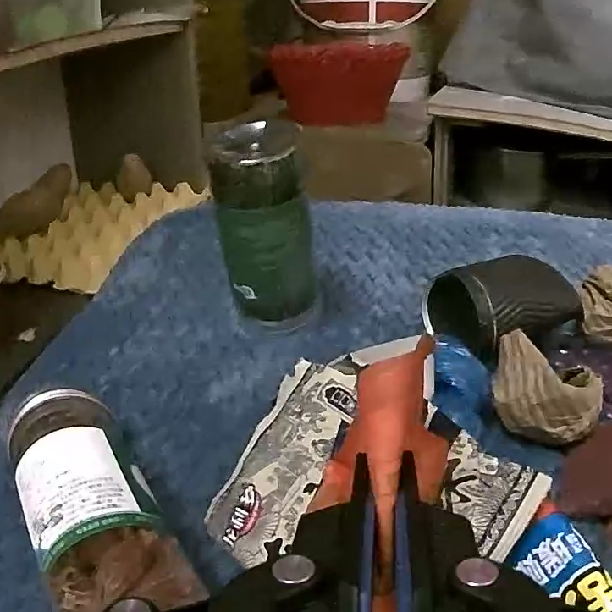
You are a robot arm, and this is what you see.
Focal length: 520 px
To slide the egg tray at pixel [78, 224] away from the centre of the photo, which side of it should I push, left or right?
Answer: right
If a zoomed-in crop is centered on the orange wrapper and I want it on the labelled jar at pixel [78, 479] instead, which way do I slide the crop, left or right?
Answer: left
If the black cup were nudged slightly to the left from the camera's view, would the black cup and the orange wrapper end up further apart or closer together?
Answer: closer together
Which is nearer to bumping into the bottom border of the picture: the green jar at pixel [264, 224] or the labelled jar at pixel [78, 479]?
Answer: the labelled jar
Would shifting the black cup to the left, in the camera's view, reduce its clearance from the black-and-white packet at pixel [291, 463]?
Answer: yes
